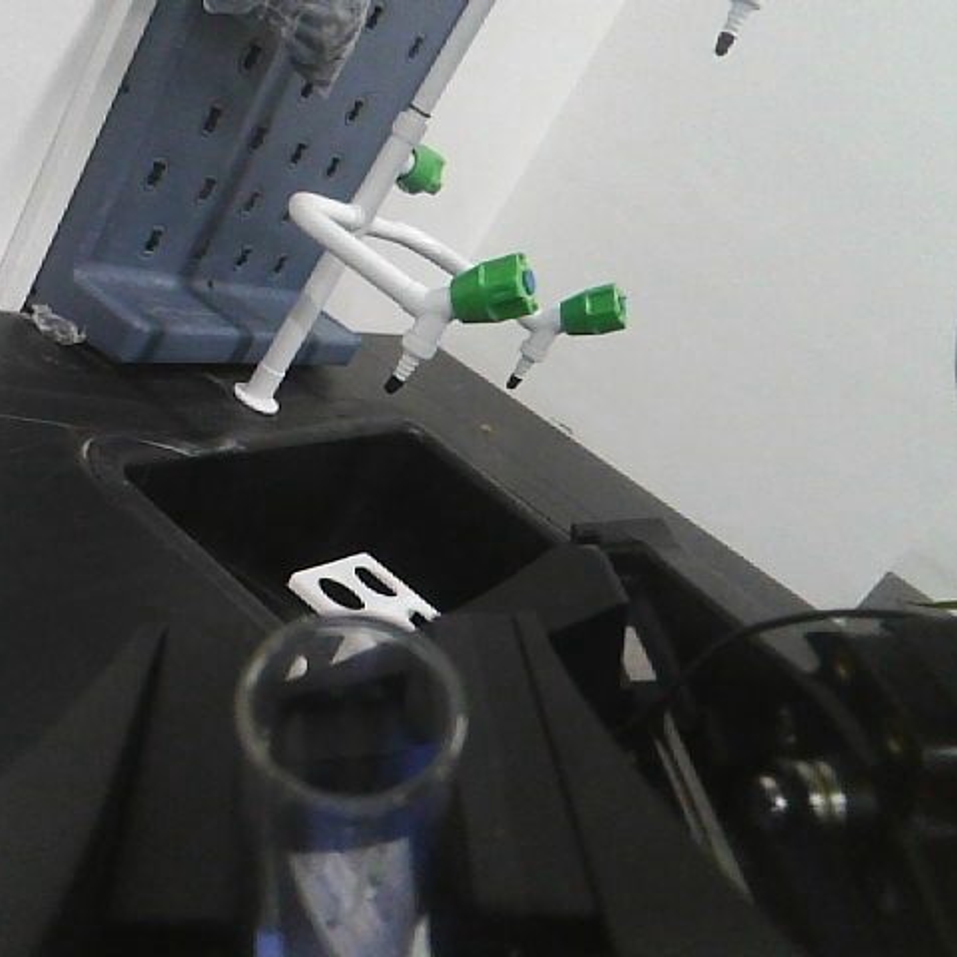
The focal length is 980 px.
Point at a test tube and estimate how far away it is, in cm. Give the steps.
Position in the image: (343, 856)
Edge pixels: (246, 785), (449, 785)
Span in pixels = 449 - 246 = 203 px
Real span ≈ 1.7 cm
Distance from the camera = focal length × real span / span in pixels = 980 × 1.7 / 203 = 8.2 cm
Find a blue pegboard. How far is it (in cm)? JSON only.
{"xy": [224, 182], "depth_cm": 84.6}
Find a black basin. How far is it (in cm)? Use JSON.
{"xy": [321, 489], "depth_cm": 83.4}
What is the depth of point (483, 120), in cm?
116.9
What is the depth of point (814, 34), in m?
1.139
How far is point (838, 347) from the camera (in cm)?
115.7
